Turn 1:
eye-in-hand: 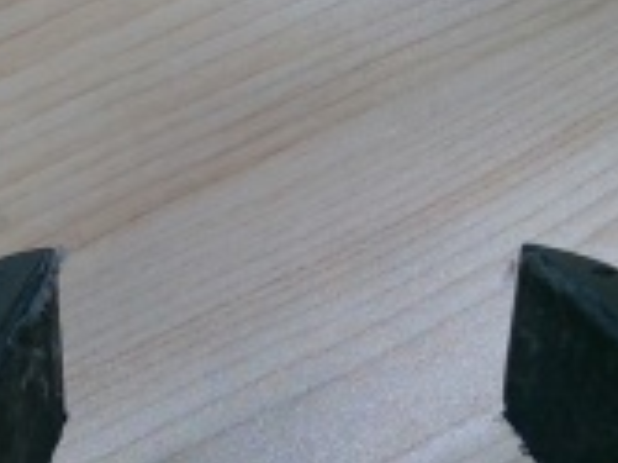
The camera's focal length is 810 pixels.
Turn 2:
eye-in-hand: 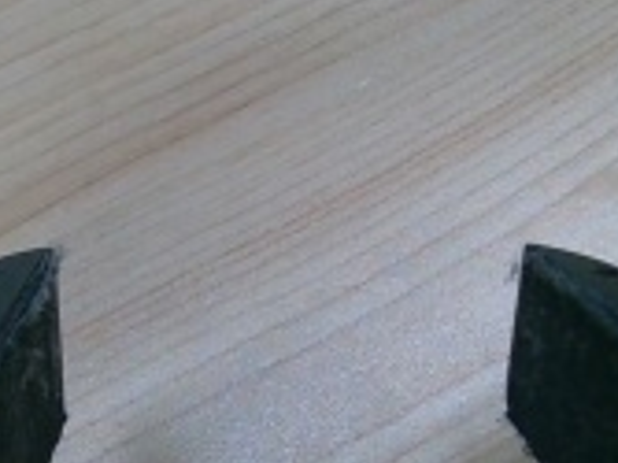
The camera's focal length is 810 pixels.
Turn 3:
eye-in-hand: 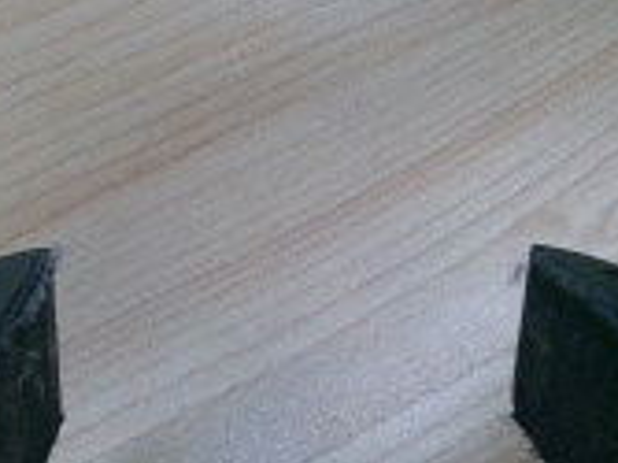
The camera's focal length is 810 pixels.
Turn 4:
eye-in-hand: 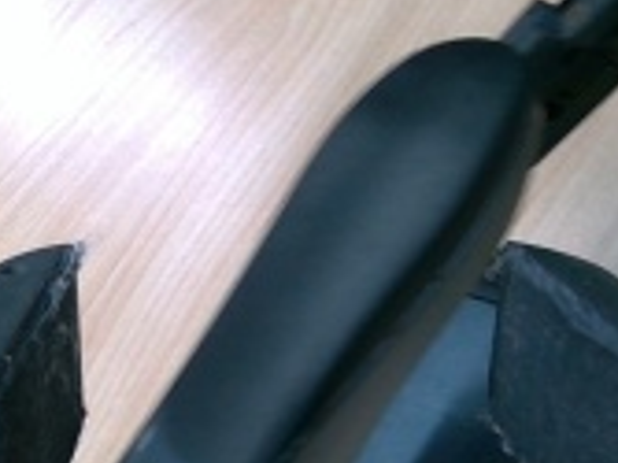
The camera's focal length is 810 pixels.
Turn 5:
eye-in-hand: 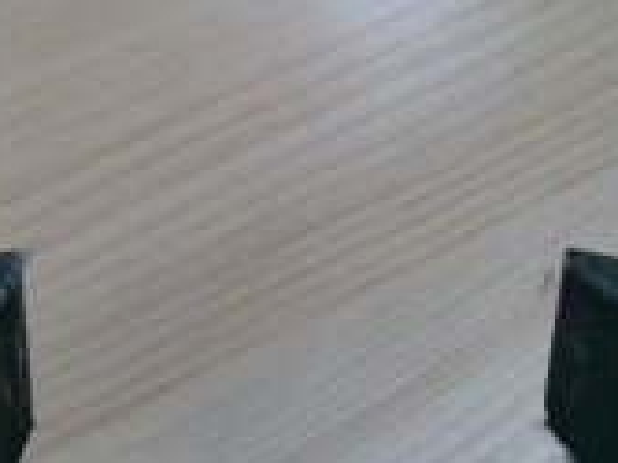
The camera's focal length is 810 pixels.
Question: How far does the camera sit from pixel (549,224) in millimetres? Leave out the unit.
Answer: 196

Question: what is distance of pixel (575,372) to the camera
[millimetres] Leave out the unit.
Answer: 99

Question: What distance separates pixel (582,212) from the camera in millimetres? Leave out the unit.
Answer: 198

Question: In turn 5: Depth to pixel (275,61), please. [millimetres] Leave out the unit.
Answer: 239

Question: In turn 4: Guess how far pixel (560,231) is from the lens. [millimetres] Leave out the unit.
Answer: 245

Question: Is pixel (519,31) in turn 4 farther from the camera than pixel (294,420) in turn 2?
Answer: Yes.

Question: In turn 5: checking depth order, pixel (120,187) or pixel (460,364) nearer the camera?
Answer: pixel (460,364)

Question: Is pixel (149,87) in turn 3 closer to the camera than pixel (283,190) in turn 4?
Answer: Yes.

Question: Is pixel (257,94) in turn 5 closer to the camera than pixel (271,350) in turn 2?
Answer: No.

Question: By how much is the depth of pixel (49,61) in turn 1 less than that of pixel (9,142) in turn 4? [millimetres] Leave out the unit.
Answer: 190

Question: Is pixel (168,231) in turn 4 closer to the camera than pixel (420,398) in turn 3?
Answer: No.

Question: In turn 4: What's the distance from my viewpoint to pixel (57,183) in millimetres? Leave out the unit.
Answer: 344

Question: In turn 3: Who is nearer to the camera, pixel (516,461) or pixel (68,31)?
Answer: pixel (516,461)

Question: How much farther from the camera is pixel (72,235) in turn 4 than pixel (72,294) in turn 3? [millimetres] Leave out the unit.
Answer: 172

